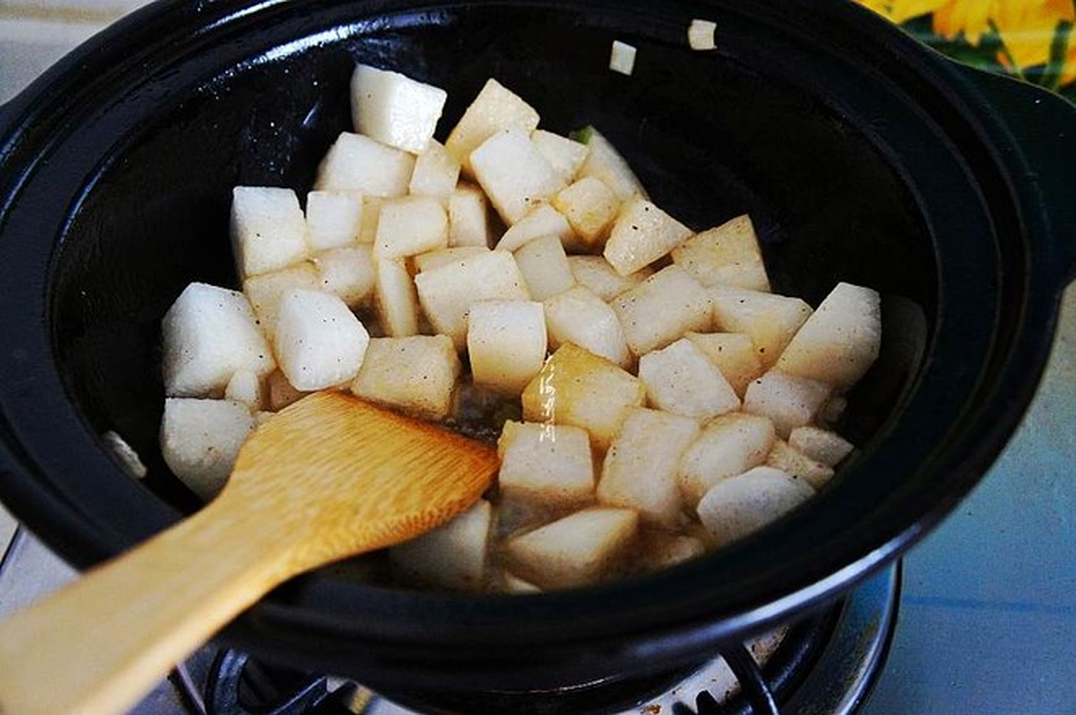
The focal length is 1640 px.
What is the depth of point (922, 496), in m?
0.347
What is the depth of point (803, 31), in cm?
47.6
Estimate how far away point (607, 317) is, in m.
0.470
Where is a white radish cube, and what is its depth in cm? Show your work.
Pixel: (576, 548)
Endpoints: (512, 567), (637, 530)
Apparent span = √((637 - 512)² + (567 - 530)²) = 130 px
True span ≈ 3.2 cm
Distance from the camera = focal length · true span / apparent span = 1640 · 3.2 / 130 = 40.4 cm
